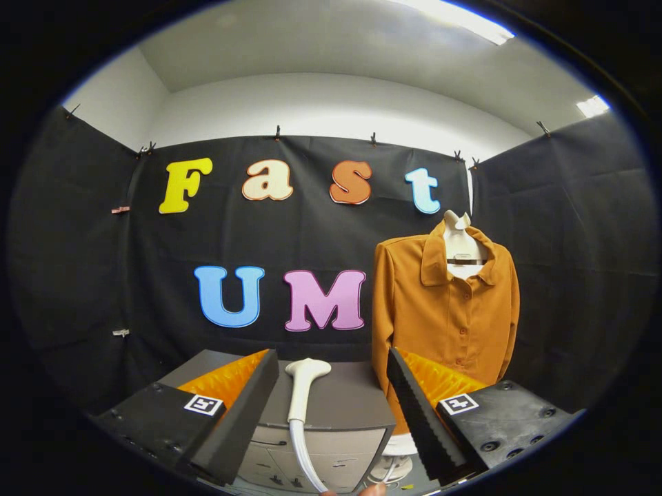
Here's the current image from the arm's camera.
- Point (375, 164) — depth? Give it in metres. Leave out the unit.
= 1.054
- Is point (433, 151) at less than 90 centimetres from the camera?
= No.
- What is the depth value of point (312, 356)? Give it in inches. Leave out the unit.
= 36.0
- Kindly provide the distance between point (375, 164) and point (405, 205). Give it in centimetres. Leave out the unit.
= 27.9
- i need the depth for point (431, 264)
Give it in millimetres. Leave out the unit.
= 448
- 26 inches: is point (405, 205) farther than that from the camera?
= Yes.
